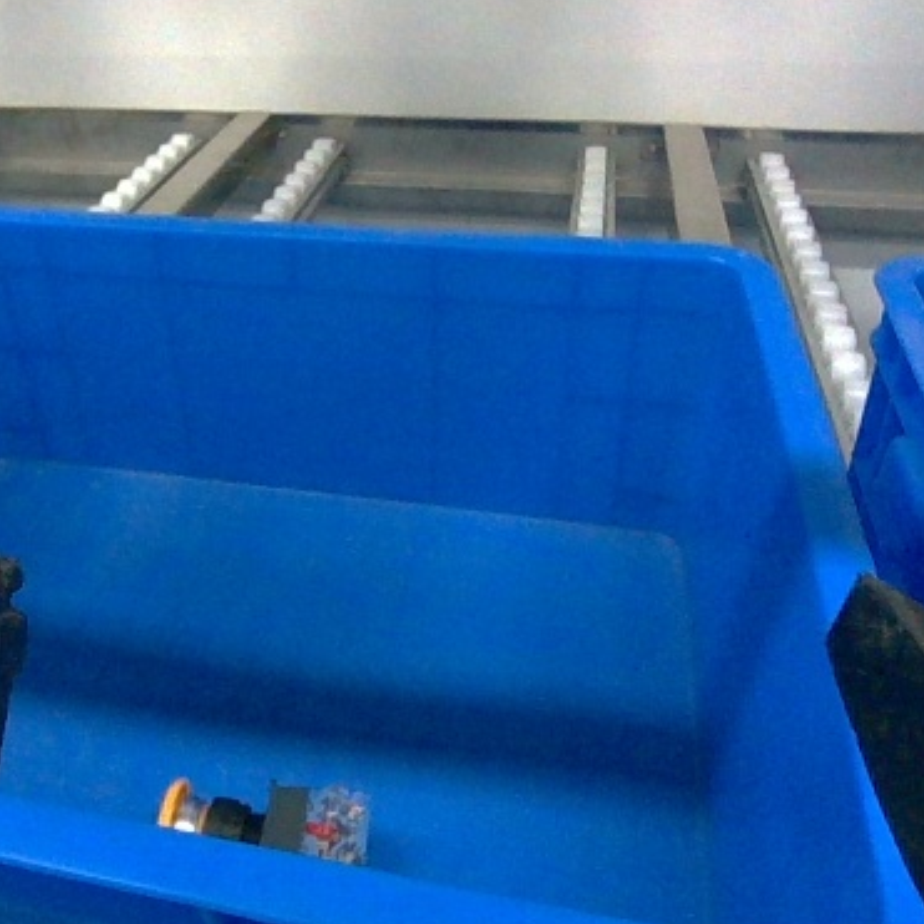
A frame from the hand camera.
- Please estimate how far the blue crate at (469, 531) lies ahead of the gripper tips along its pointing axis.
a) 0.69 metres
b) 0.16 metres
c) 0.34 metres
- c
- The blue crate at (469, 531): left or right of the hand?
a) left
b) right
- b
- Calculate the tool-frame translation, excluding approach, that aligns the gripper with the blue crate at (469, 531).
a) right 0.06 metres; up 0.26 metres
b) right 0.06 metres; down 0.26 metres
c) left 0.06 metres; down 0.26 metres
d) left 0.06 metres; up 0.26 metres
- b
